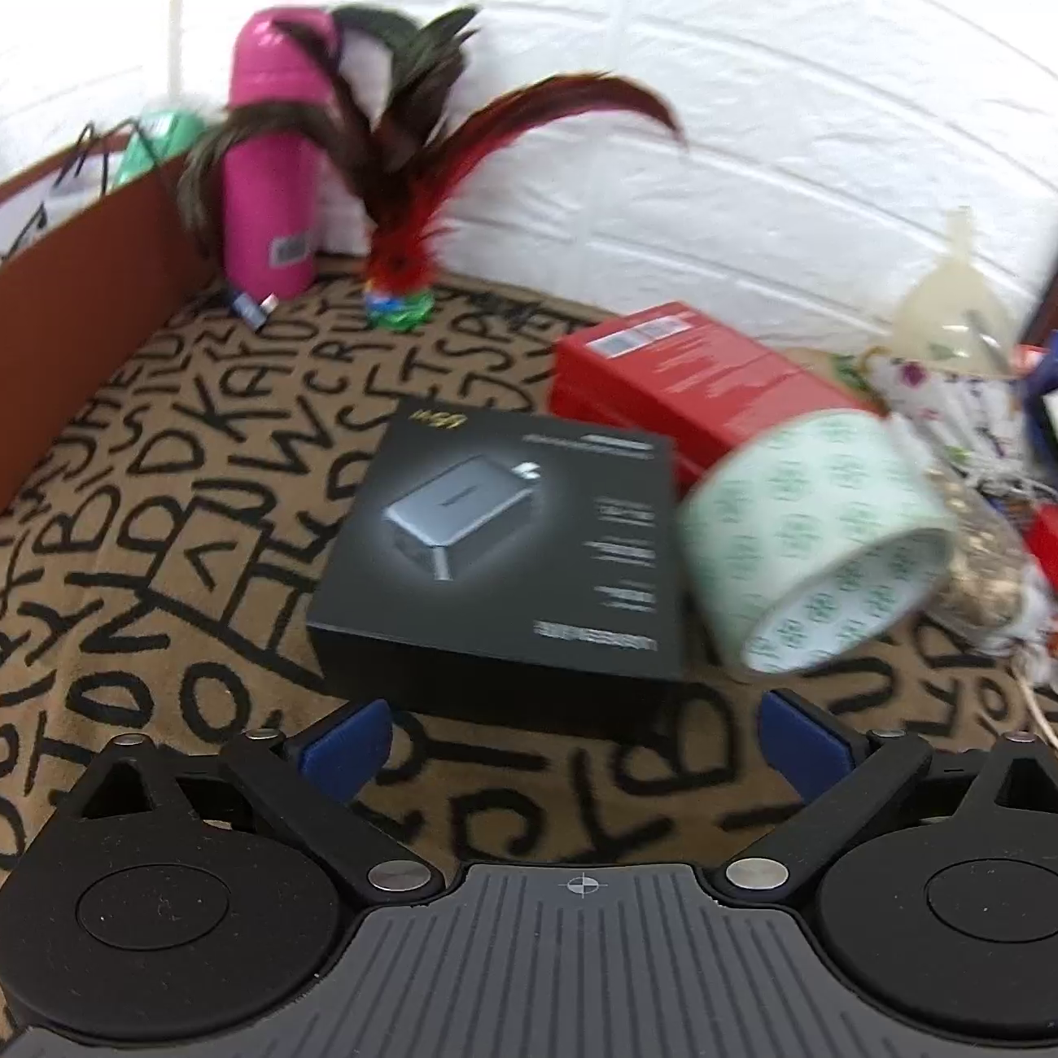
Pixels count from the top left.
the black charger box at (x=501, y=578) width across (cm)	10.1
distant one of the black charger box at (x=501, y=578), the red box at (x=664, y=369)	red box
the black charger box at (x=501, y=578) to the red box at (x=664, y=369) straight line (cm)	14.4
